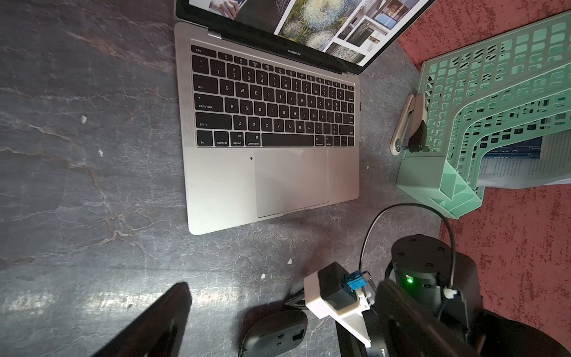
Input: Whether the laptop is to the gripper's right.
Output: No.
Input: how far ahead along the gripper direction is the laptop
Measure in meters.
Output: 0.245
